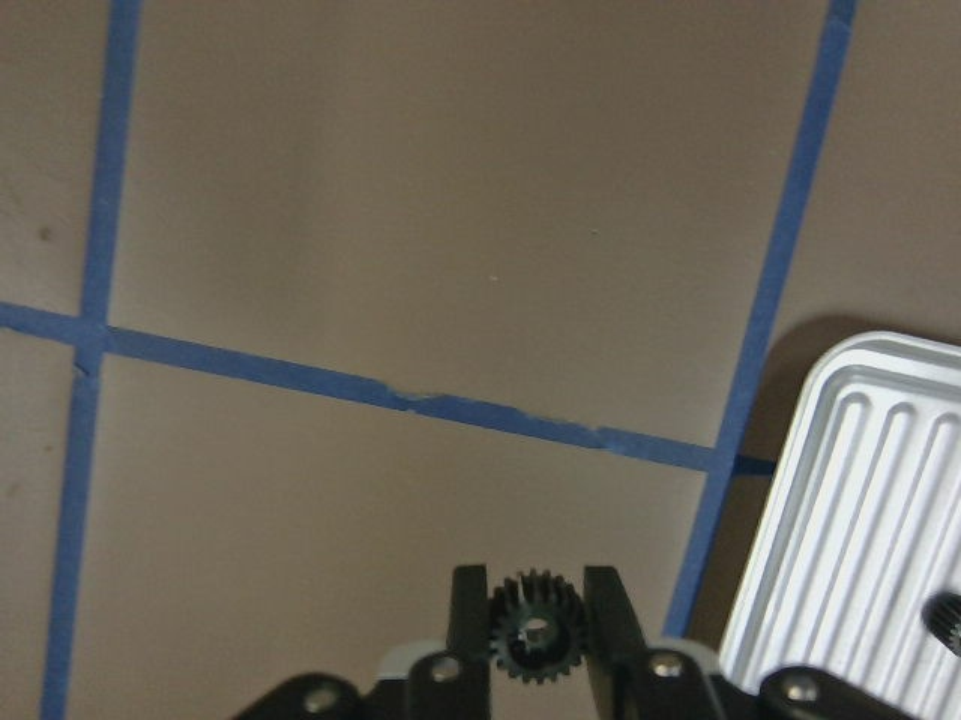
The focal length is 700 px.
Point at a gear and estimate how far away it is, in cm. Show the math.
Position in the image: (538, 626)
Edge pixels: (492, 628), (585, 625)
Span in pixels = sqrt((585 - 492)^2 + (628 - 625)^2) = 93 px
True span: about 1.8 cm
Depth = focal length * true span / span in pixels = 700 * 1.8 / 93 = 13.5 cm
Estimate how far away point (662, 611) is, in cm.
28.6
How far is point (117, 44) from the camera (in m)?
0.230
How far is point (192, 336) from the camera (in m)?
0.252
